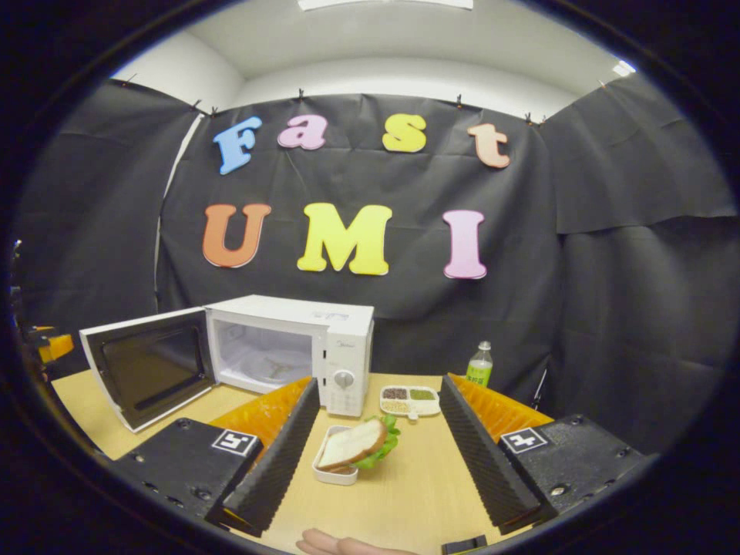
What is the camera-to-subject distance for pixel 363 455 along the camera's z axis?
10.20 inches

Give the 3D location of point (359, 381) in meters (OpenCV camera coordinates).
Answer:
(-0.021, 0.242, 0.461)

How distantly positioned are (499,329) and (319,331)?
70.9cm

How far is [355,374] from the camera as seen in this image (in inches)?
18.14

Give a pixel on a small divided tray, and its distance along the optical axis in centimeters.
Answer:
(410, 399), 56.6 centimeters

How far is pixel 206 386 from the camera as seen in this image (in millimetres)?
458

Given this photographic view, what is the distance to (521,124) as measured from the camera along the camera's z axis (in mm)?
853

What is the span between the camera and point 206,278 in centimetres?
85.1

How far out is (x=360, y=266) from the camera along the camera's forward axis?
921 millimetres

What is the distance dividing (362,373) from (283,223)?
72.7 centimetres

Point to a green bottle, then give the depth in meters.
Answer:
[479, 367], 0.516 meters

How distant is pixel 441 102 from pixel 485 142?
1.117ft

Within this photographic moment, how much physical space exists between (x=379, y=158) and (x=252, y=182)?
54.8cm

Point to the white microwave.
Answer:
(306, 340)

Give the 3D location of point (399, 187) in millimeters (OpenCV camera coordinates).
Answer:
(119, -410, 924)

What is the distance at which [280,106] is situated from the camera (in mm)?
868

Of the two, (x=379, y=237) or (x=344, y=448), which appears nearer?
(x=344, y=448)

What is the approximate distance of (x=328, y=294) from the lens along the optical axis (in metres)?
0.917

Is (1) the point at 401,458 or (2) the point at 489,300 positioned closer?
(1) the point at 401,458

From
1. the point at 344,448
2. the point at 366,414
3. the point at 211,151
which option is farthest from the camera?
the point at 211,151

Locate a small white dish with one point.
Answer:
(337, 477)
